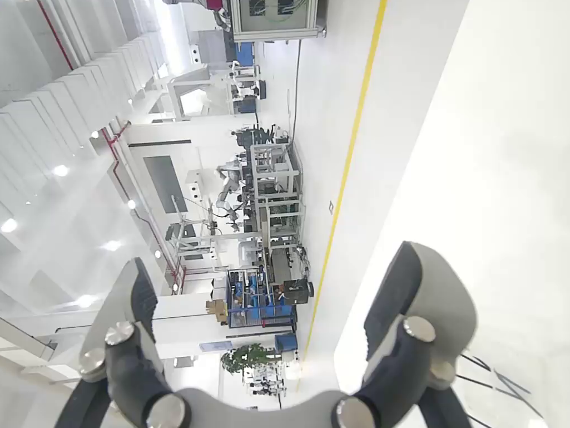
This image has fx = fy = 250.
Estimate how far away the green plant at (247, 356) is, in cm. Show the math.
Actual span ≈ 108.8 cm
Edges: (222, 365), (267, 350)
Span in the image = √((267 - 222)² + (365 - 350)²) = 47 px
Distance from the camera = focal length · actual span / span in the image = 250 · 108.8 / 47 = 578.7 cm
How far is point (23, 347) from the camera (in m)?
4.557
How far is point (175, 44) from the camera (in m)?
6.802
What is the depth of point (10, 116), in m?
4.140
